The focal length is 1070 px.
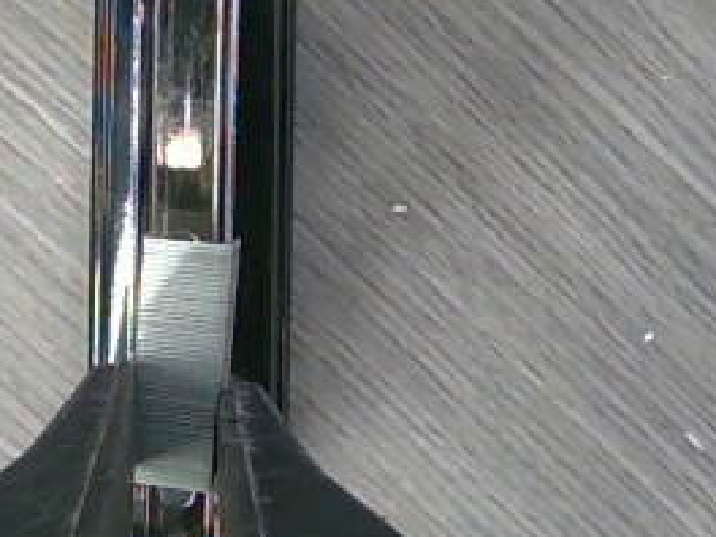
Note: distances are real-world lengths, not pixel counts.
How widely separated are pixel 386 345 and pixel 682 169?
0.059m

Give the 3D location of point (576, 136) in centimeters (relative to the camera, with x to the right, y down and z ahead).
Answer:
(3.7, -2.3, 19.1)

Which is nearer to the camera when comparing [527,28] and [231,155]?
[231,155]

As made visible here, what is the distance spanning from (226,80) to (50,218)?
4.8 cm

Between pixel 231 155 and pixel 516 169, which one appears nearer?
pixel 231 155

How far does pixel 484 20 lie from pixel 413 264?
0.143 ft

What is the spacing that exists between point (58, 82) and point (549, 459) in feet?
0.367

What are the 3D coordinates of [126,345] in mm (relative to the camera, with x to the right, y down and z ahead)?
(-35, 12, 157)

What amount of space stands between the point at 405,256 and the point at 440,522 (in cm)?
5.1

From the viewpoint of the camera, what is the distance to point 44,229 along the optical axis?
185mm

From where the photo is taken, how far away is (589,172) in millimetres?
193

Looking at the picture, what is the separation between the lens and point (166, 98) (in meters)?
0.159

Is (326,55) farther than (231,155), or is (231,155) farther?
(326,55)

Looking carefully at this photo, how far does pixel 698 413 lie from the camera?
203 millimetres

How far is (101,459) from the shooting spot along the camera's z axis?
0.106 meters

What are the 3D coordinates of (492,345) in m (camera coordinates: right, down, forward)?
(0.023, 0.014, 0.197)

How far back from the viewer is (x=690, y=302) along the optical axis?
0.653ft

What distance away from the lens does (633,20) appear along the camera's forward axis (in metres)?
0.189

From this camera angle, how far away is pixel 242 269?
17.0 centimetres

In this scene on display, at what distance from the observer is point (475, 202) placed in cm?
19.2

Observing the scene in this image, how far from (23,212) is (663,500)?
0.421 ft
